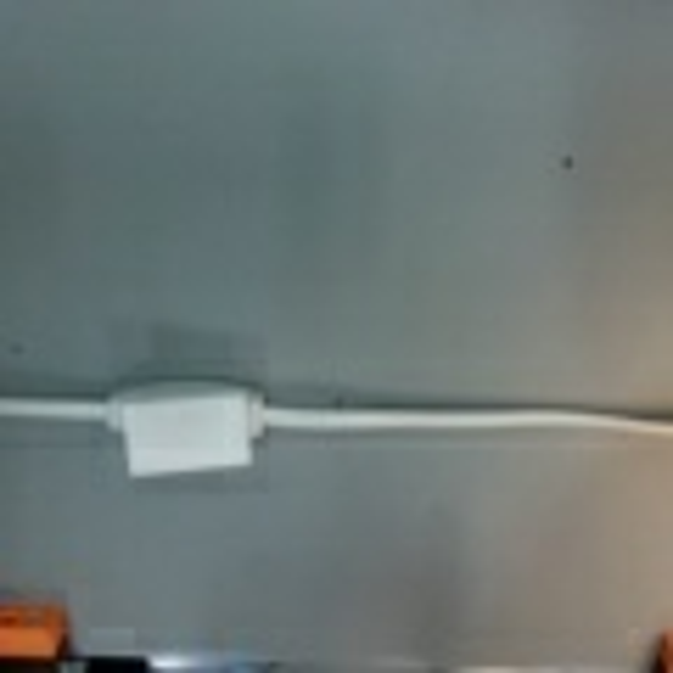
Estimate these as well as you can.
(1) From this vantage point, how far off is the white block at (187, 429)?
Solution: around 309 mm
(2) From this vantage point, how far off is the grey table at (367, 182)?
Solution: around 298 mm
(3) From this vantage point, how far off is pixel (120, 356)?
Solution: around 325 mm
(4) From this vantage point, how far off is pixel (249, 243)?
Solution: around 307 mm
